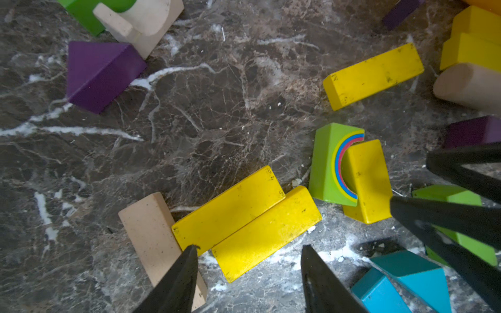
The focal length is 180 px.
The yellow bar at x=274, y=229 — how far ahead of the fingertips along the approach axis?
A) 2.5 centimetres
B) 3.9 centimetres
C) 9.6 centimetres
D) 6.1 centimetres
B
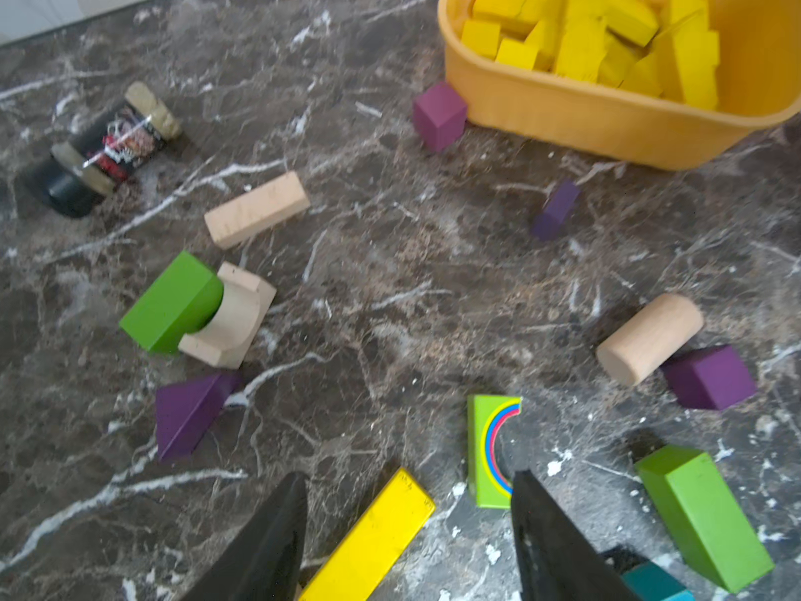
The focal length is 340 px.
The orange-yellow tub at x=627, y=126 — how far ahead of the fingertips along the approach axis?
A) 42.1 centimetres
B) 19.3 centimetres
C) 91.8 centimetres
B
